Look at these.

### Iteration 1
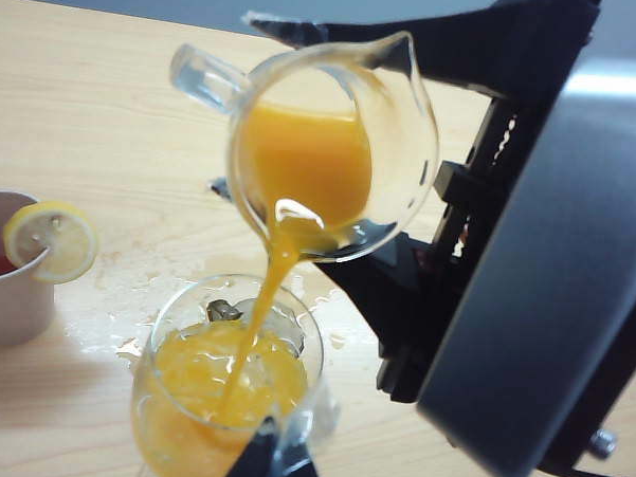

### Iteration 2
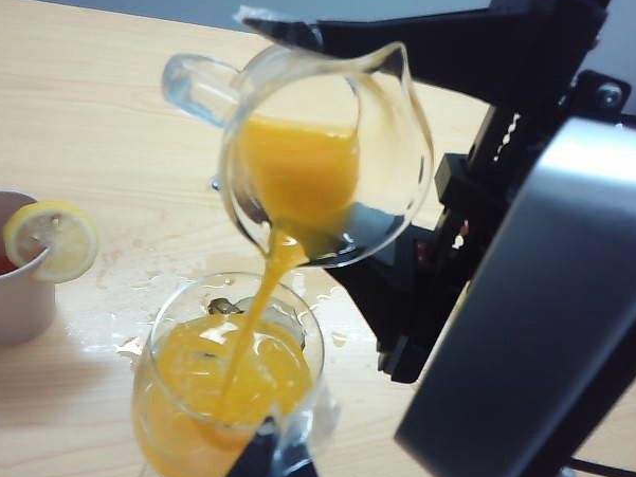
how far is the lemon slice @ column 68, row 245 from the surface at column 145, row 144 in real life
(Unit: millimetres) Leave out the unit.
238
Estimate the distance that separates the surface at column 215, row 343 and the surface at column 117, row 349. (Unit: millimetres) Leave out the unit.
196
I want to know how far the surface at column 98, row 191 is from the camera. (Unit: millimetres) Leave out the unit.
463
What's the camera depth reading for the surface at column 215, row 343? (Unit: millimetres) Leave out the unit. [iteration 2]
210
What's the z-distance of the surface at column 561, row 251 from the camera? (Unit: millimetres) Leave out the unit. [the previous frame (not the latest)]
71
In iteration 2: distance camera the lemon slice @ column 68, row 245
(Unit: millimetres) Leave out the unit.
309
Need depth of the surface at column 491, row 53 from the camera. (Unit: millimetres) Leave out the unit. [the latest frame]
123
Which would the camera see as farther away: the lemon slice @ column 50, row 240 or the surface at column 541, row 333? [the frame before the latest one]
lemon slice @ column 50, row 240
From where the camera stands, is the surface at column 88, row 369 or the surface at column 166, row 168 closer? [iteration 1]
surface at column 88, row 369
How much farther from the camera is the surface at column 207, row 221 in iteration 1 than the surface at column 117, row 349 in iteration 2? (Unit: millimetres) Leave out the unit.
107
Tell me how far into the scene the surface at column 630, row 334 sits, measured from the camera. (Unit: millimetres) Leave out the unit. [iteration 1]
71
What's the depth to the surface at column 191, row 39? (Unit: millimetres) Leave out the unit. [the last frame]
677
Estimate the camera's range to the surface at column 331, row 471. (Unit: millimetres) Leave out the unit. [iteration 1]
352
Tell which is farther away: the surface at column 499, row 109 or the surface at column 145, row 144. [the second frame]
surface at column 145, row 144
